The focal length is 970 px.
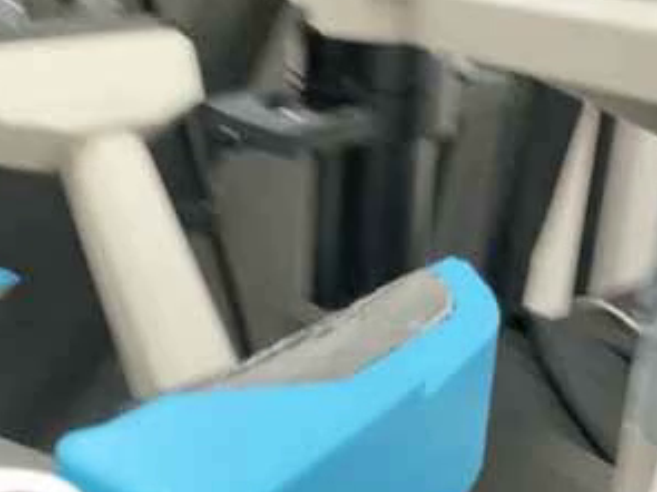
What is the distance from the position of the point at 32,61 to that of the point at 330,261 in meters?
0.229

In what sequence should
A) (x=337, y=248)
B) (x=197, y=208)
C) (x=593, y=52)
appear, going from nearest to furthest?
(x=593, y=52) → (x=337, y=248) → (x=197, y=208)

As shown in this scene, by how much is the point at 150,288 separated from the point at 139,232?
0.030 m

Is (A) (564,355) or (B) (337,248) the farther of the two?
(A) (564,355)

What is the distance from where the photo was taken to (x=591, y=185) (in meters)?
1.110

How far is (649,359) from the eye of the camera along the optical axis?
24.7 cm

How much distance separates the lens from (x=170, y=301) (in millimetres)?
487

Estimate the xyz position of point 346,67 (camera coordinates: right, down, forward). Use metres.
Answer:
(0.006, -0.062, 0.334)

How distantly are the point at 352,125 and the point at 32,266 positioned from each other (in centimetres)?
78.6

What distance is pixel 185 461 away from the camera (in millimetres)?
77

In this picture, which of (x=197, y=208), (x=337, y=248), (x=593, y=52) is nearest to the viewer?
(x=593, y=52)

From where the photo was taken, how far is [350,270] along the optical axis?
0.356 meters

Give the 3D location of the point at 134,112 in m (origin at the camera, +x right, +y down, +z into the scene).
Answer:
(-0.106, -0.073, 0.524)

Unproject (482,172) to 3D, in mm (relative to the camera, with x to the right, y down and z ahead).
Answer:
(182, -88, 1146)

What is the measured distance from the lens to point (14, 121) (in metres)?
0.479

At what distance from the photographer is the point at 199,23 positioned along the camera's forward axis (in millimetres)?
1085

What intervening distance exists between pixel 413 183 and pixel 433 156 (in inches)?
0.70

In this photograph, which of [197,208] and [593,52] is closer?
[593,52]

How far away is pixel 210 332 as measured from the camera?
1.620 ft

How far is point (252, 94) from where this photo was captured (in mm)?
342

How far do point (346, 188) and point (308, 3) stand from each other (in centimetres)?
6.7

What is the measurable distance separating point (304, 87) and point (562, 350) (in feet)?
1.806
